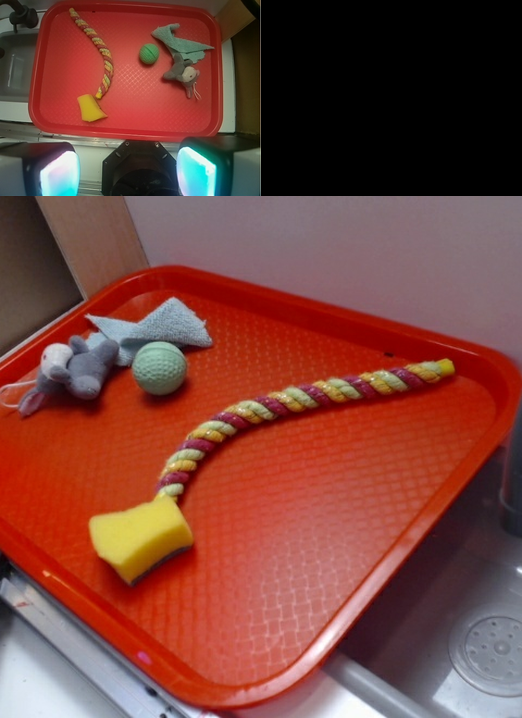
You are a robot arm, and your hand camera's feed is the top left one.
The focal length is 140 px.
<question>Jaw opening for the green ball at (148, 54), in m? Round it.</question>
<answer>Roughly 0.04 m.</answer>
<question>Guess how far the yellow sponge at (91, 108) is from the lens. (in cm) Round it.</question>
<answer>Roughly 26 cm from the viewpoint.</answer>
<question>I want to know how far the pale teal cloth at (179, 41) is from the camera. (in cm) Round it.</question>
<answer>It's about 28 cm away.</answer>
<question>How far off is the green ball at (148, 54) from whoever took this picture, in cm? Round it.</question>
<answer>Roughly 26 cm.</answer>
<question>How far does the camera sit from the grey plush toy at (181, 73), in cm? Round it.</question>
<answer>Estimated at 26 cm.</answer>
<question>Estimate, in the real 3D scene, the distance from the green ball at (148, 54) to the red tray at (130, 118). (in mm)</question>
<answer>Best guess: 136 mm.</answer>
